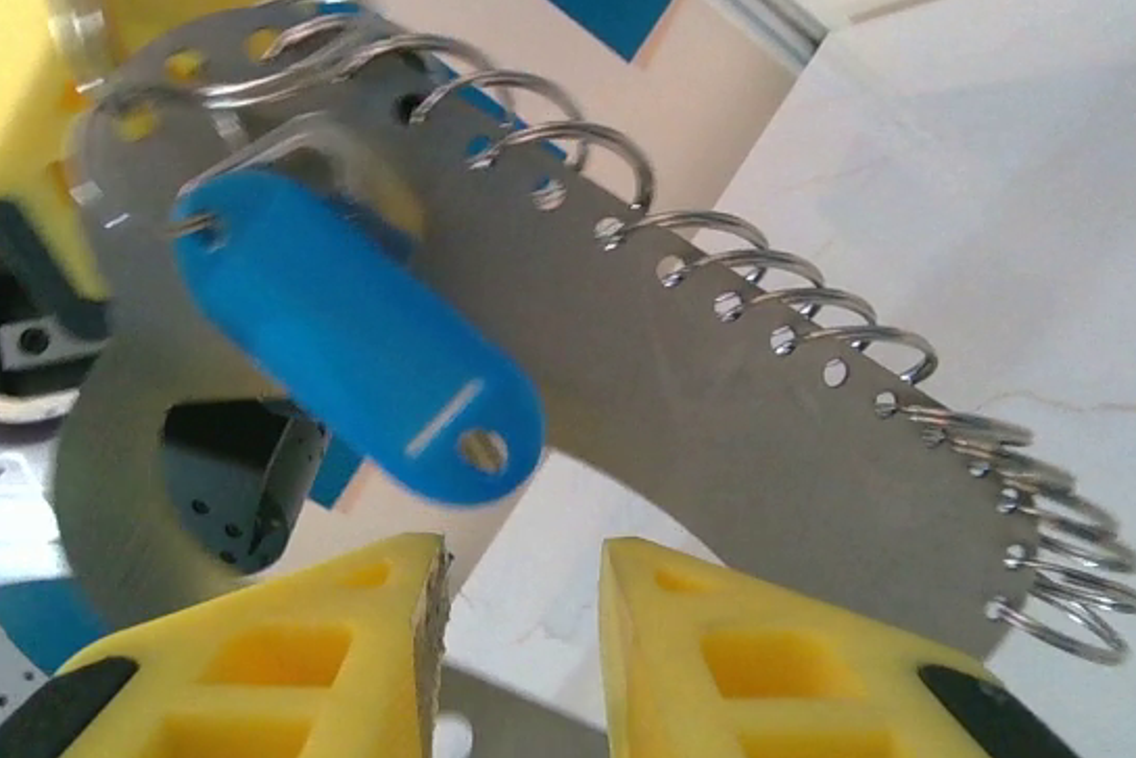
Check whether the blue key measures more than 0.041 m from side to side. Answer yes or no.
No.
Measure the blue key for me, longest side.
Roughly 0.050 m.
